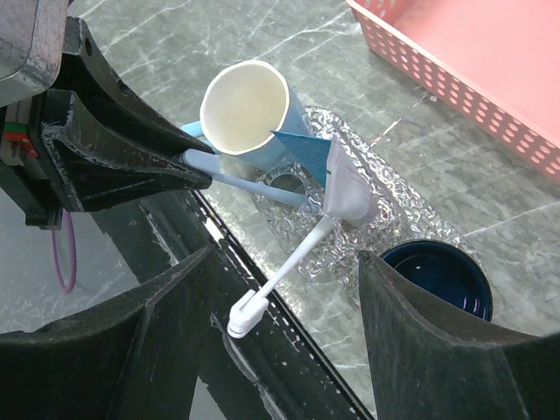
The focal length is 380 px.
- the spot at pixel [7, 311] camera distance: 530 mm
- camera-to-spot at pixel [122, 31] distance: 548 mm
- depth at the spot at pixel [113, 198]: 235 mm
